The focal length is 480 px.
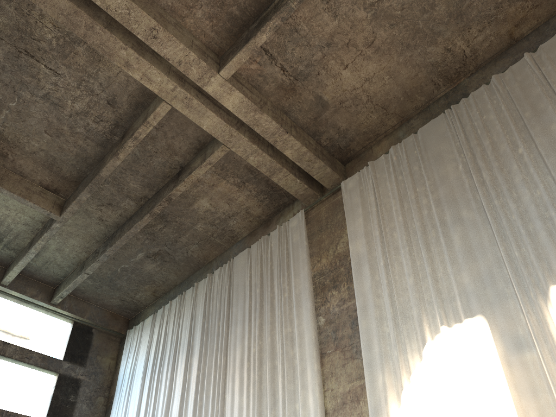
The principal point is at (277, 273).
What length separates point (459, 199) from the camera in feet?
25.5

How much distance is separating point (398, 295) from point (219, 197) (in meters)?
5.49

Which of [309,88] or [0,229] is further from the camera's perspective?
[0,229]

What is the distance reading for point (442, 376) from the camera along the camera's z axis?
671cm

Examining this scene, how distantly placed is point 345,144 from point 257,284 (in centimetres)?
366

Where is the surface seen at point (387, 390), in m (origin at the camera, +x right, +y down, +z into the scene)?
(1.65, 1.77, 7.17)

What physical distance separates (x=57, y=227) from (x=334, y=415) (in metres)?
8.02

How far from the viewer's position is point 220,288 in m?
12.1

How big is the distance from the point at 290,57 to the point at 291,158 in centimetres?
198

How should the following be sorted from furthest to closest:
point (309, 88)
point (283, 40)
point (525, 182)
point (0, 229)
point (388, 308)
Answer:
point (0, 229), point (309, 88), point (283, 40), point (388, 308), point (525, 182)

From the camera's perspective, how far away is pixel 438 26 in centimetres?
834

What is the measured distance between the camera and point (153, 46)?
8.02 metres

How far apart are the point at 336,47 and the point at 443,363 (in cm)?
582

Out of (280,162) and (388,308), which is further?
(280,162)

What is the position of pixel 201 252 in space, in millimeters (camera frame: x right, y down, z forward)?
(-2126, -561, 13201)

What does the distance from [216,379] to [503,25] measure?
884 cm

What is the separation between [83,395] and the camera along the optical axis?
45.9ft

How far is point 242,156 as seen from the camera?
32.4 ft

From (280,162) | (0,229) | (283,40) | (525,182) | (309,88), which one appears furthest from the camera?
(0,229)

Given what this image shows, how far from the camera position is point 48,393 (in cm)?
3790

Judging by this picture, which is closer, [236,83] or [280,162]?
[236,83]

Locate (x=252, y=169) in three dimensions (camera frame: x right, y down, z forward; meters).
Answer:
(-0.59, -2.35, 10.87)

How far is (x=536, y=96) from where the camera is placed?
7.55 meters
